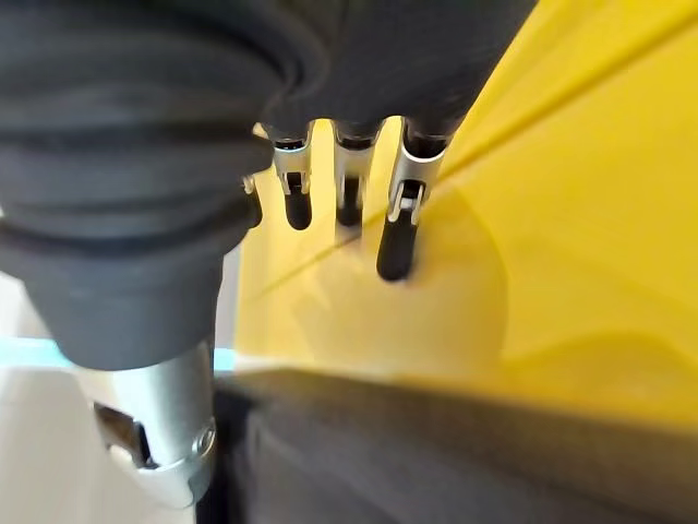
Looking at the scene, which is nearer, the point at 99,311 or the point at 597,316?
the point at 99,311

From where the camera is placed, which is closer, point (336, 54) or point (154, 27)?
point (154, 27)

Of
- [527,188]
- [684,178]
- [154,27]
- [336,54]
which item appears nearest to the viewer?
[154,27]

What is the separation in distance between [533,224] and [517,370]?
5.4cm

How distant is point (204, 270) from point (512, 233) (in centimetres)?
11.3

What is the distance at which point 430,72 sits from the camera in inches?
2.78

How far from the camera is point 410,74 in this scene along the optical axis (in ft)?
0.233

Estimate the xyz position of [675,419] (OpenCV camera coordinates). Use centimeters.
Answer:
(8.9, 3.7, 8.8)

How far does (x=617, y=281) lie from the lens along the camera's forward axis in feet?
0.334

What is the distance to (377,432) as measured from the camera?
4.86 inches

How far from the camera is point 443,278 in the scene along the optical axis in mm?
160

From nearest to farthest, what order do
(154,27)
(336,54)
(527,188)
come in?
(154,27)
(336,54)
(527,188)

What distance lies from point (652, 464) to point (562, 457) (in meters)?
0.018

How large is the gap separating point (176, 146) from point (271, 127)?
59mm

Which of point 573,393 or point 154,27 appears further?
point 573,393

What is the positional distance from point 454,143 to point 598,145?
60 millimetres

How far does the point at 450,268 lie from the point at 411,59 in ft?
0.345

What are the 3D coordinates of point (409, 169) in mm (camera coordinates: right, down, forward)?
(27, -38, 120)

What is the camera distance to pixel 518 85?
0.421 feet

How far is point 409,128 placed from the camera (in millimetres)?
103

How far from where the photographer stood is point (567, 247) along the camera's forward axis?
0.114m

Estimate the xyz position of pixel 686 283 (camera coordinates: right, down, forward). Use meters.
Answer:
(0.092, 0.001, 0.088)

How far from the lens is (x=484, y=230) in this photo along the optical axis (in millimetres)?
141
